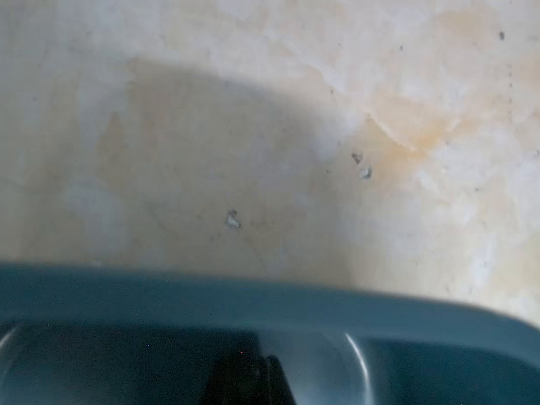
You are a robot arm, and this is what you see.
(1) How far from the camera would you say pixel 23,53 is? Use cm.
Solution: 8.7 cm.
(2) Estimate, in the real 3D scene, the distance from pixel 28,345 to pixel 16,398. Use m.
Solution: 0.014 m.
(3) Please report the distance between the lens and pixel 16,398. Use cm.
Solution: 8.0 cm.
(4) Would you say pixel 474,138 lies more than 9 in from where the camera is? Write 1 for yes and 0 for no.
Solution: 0
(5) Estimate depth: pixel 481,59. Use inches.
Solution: 5.2 in.
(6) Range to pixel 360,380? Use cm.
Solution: 10.9 cm.
